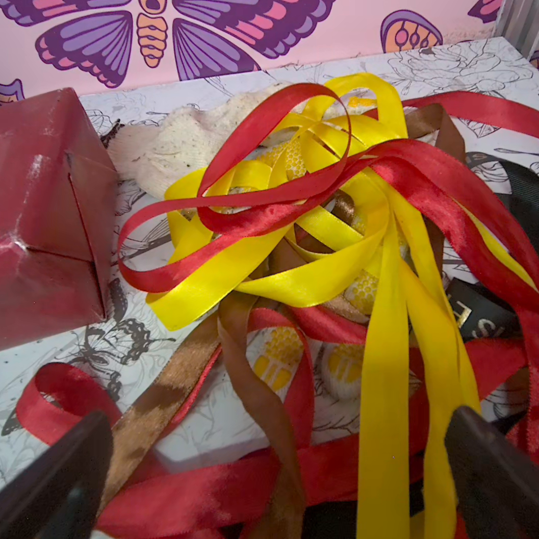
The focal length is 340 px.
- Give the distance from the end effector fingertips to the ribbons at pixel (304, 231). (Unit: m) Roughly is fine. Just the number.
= 0.14
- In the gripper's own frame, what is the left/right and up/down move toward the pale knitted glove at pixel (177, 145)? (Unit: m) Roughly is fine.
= left 0.09 / up 0.02
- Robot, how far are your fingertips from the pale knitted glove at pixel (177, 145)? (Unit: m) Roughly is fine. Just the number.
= 0.24
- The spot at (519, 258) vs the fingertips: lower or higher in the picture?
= higher
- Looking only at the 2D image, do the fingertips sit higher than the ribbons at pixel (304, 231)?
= no
